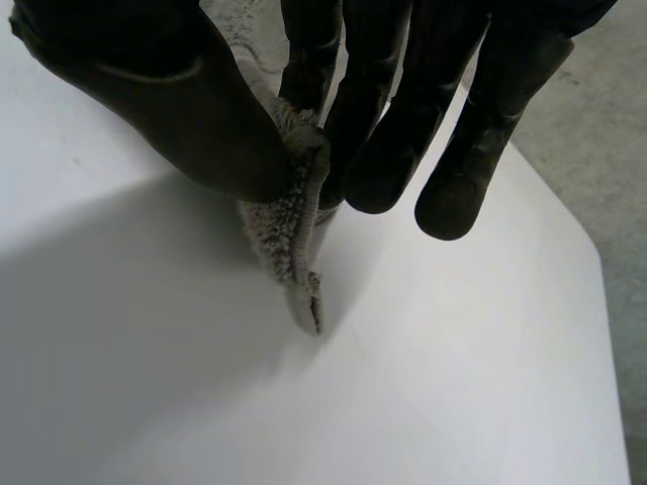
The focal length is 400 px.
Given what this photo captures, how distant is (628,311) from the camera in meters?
0.625

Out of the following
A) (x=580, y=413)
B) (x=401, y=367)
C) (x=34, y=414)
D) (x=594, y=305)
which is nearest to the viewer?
(x=34, y=414)

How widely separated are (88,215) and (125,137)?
0.131 feet

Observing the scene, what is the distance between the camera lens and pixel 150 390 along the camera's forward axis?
0.381 ft

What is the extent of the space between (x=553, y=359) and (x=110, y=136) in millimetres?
318

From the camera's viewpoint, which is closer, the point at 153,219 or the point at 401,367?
the point at 153,219

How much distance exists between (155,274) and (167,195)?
3.5 cm

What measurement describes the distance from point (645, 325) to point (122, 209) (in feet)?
2.521

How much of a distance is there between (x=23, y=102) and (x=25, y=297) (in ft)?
0.238

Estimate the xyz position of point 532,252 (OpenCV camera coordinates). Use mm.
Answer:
(205, 12, 382)

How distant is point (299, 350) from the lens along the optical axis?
155mm

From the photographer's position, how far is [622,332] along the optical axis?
64.2 cm

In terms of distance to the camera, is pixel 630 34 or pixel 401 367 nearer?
pixel 401 367

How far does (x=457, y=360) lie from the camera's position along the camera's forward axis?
0.215 meters

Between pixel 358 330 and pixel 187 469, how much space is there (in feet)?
0.300

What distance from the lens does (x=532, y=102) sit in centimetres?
57.6

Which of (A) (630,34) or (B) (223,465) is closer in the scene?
(B) (223,465)

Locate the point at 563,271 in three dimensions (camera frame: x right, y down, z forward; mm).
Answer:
(260, 34, 421)

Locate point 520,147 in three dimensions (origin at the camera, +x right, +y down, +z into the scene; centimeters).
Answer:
(30.7, -14.2, 60.7)

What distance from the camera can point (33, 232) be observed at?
0.392 feet

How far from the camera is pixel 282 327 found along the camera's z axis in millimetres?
156

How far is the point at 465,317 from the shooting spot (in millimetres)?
242

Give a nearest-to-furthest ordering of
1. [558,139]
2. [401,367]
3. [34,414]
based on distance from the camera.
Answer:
[34,414] → [401,367] → [558,139]
